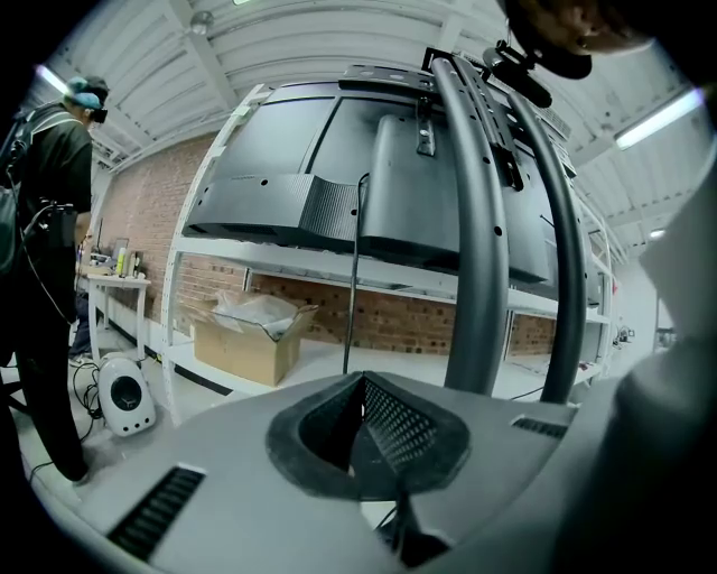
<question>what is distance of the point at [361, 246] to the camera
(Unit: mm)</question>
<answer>249 millimetres</answer>
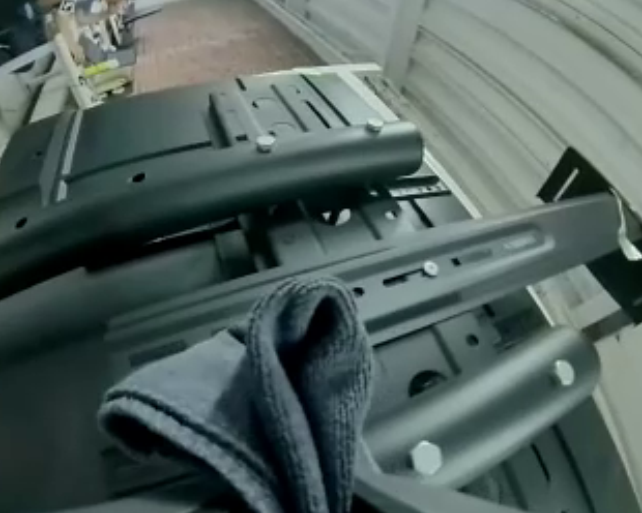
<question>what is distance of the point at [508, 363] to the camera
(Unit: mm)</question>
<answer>154 millimetres</answer>
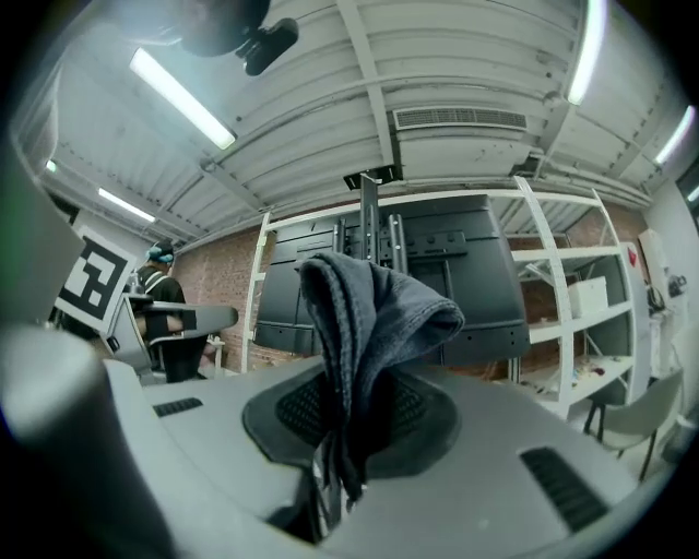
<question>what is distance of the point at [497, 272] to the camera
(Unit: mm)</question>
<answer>480 millimetres</answer>
